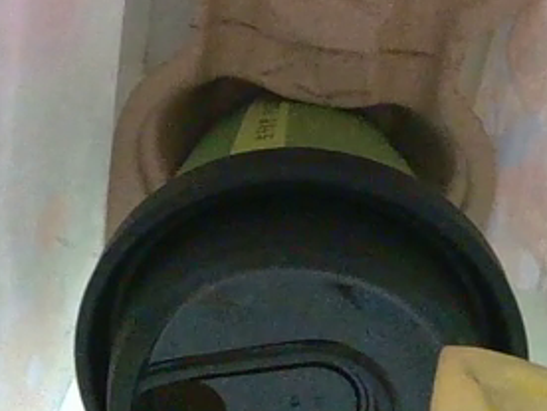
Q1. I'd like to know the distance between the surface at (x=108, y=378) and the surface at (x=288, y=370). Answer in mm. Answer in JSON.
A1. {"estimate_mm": 34}

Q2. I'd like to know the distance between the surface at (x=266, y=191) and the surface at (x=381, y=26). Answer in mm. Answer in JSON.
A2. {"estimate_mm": 76}

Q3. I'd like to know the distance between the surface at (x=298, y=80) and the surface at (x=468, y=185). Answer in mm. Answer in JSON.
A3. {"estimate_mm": 54}

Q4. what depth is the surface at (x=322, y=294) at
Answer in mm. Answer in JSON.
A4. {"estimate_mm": 140}

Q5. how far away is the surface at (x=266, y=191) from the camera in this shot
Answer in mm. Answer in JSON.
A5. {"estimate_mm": 147}

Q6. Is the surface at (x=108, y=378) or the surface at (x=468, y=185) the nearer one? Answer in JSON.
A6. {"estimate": "surface at (x=108, y=378)"}

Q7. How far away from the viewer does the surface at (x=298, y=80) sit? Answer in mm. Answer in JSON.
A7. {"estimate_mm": 208}

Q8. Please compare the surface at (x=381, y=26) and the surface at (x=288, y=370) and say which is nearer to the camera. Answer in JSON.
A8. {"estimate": "surface at (x=288, y=370)"}

